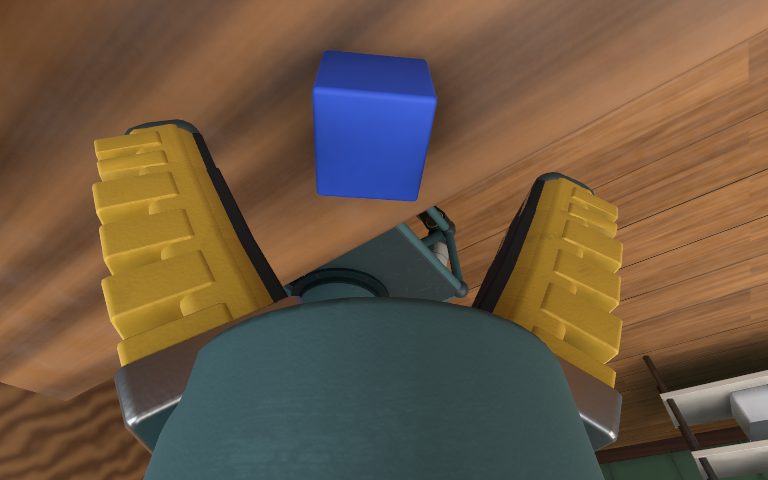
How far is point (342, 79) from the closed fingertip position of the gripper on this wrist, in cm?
4.3

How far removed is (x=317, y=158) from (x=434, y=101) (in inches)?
1.85

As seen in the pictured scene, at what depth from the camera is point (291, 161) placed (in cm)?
18.1

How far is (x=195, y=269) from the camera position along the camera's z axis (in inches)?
2.57

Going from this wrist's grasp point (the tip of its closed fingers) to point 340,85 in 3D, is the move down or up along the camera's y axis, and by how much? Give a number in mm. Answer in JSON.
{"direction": "up", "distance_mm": 37}

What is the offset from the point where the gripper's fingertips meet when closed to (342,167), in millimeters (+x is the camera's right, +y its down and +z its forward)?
(-12, -13, 22)

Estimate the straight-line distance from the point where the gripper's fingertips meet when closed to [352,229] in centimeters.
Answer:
9.9

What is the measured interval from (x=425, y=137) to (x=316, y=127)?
0.039m

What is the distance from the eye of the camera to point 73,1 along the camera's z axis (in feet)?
0.435

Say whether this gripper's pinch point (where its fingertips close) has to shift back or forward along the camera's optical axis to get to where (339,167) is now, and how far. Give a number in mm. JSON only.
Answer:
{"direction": "forward", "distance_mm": 22}

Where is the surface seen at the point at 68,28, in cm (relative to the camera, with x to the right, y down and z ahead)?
(-12.0, -8.0, 13.9)

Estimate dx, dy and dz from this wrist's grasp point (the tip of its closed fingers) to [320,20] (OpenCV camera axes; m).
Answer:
(-0.021, -0.069, 0.020)

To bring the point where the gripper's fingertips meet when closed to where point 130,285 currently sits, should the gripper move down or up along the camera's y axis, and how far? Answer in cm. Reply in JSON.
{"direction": "down", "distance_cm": 2.2}

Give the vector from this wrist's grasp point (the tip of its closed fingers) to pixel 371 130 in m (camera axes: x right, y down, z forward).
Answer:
(-0.001, -0.024, 0.011)

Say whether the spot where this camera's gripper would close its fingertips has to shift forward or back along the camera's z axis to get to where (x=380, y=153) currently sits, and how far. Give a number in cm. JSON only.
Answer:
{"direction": "forward", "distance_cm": 1.8}

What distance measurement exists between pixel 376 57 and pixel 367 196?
0.178 ft

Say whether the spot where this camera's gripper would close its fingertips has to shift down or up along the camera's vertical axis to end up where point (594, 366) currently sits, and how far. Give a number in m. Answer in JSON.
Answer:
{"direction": "down", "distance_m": 0.037}

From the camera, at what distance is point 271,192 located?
19.5 centimetres

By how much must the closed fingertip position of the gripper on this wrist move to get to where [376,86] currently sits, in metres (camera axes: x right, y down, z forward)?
(0.001, -0.037, 0.006)

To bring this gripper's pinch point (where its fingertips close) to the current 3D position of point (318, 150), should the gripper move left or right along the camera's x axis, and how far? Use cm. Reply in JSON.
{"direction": "left", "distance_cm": 2.1}
